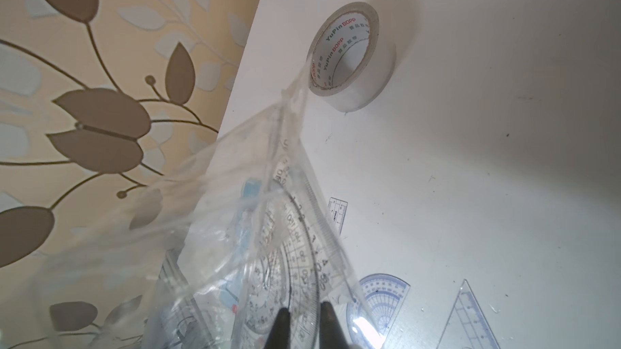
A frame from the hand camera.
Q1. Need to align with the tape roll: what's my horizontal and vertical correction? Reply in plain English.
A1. Move the gripper 6.5 centimeters right and 10.6 centimeters up.

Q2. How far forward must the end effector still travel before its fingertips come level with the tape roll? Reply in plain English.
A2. Around 27.7 centimeters to go.

